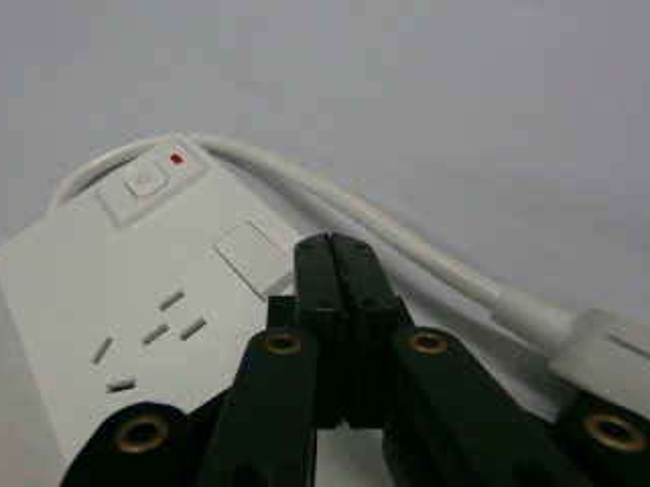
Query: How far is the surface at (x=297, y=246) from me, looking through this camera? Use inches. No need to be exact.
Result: approximately 5 inches
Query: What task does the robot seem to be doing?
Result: Operating a power strip
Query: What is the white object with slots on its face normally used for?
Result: It supplies electricity to devices plugged into it.
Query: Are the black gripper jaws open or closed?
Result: Closed
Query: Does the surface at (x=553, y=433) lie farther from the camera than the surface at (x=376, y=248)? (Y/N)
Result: N
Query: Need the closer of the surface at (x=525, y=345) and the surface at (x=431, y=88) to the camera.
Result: the surface at (x=525, y=345)
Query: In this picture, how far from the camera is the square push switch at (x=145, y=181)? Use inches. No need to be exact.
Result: approximately 6 inches
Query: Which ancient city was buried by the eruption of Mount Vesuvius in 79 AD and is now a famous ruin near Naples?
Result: Pompeii
